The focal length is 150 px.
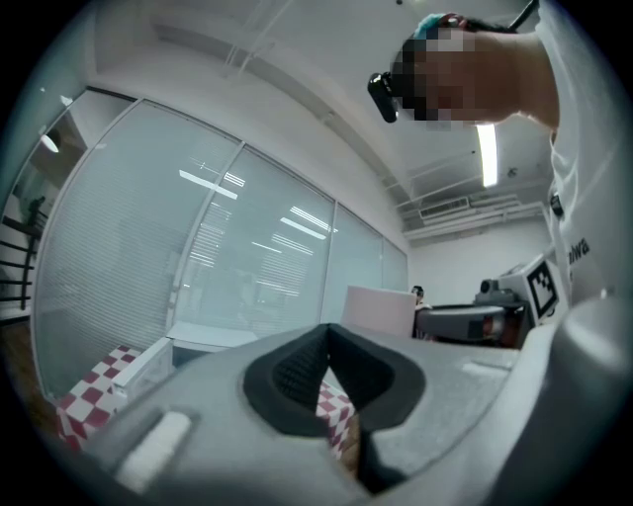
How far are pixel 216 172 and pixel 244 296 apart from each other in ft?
3.41

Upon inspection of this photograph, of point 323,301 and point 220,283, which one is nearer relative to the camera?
point 220,283

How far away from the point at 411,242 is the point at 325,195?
2.92 m

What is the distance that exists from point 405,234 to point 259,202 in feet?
10.66

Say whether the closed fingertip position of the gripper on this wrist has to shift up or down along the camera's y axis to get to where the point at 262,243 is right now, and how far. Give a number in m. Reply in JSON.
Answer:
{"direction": "up", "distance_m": 0.126}

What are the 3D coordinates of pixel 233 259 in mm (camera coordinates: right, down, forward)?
(-642, 56, 1049)

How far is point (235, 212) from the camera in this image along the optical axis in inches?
43.18

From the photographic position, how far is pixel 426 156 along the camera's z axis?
2.04 meters

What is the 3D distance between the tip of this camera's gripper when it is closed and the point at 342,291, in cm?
169.8

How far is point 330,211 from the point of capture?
179.3cm

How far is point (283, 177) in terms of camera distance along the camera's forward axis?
143.2 centimetres

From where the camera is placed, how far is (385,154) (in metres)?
2.15

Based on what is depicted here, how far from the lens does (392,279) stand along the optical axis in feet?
8.53

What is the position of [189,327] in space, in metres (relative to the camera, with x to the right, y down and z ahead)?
(-0.860, 0.506, 0.750)

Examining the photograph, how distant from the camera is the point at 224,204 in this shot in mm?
1039

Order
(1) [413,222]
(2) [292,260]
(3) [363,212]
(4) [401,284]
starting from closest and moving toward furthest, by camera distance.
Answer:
1. (2) [292,260]
2. (3) [363,212]
3. (4) [401,284]
4. (1) [413,222]

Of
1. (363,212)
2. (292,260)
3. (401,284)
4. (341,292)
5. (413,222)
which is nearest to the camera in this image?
(292,260)

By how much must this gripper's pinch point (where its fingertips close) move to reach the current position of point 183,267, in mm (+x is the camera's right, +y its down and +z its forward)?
(-913, 49, 692)

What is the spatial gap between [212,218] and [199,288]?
513 millimetres

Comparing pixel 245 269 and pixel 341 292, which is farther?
pixel 341 292

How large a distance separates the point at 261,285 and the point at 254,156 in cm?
121.8

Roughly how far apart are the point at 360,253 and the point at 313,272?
87.9 cm

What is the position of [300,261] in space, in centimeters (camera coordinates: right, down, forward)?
(-17.3, 9.0, 142.7)

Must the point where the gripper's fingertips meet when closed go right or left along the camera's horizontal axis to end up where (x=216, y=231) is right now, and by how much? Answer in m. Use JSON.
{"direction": "left", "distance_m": 0.770}

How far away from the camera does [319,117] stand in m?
1.86

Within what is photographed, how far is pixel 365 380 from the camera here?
6.2cm

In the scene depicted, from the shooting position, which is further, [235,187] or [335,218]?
[335,218]
